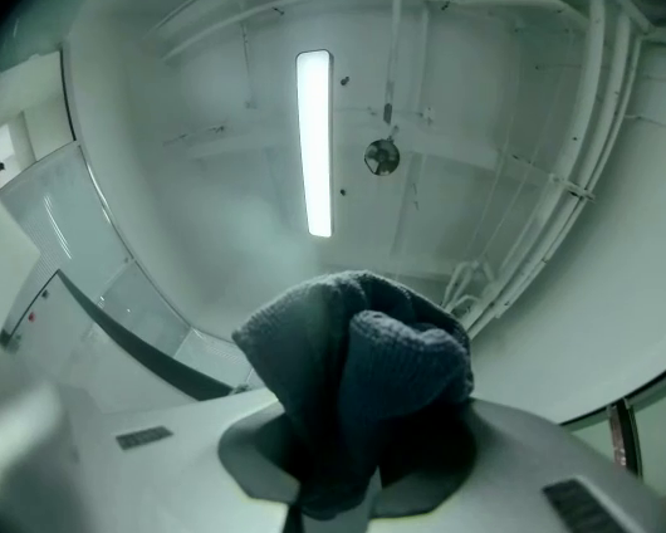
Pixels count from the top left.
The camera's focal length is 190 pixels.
(1) For this photo, is the point at x=483, y=273 or the point at x=184, y=307 closer to the camera?
Solution: point at x=483, y=273
(2) How far off is the point at x=431, y=245 from whoever took this picture in feet? Digits only.
Solution: 6.9
(3) What depth does the camera see the point at x=493, y=356 at in feet? Digits only.
Solution: 4.8
